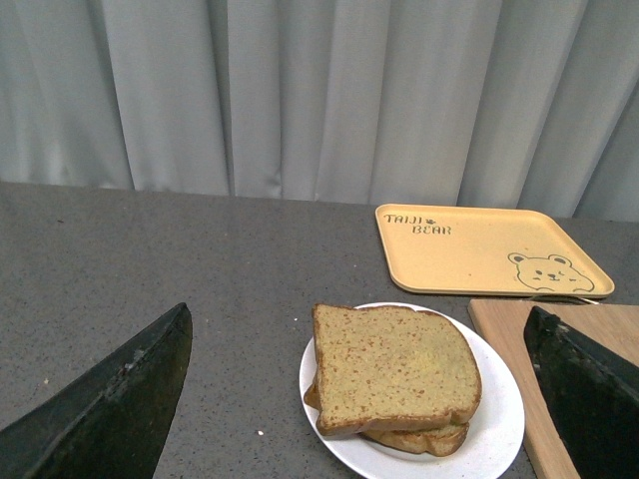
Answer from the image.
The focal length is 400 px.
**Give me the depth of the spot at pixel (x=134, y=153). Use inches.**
approx. 27.5 in

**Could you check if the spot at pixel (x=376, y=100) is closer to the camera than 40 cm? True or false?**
false

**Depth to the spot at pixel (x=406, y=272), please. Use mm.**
approx. 558 mm

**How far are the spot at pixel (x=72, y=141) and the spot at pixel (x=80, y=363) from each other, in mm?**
approx. 458 mm

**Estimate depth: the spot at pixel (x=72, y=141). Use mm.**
approx. 687 mm

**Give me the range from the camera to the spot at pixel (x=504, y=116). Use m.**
approx. 0.638 m

